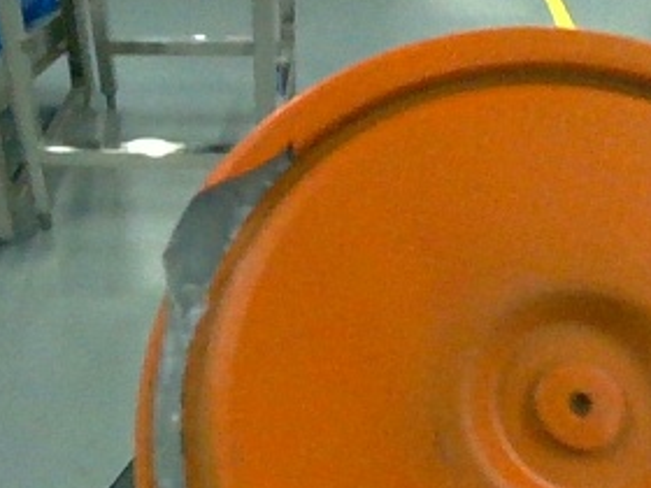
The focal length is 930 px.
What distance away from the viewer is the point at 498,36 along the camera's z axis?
68mm

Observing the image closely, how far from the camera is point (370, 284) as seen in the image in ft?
0.249

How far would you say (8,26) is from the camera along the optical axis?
1689mm

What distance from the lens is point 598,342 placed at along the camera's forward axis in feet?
0.246

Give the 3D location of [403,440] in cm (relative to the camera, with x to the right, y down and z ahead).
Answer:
(0.6, 1.6, 7.7)

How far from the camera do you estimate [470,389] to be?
0.253 feet

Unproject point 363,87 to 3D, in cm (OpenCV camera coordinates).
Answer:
(0.3, -1.2, 7.1)

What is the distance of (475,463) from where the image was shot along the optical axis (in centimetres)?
7.7

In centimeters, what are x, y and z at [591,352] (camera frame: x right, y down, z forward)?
(2.1, 0.9, 7.5)

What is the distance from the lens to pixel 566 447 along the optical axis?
75 millimetres

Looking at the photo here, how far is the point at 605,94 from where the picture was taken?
6.9 centimetres

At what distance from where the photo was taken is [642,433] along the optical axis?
0.244 feet
